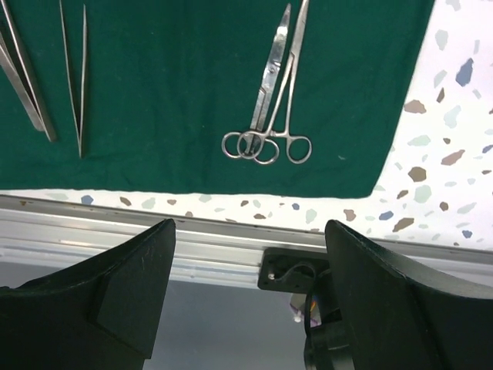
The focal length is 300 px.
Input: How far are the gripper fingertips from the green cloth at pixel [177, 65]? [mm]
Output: 165
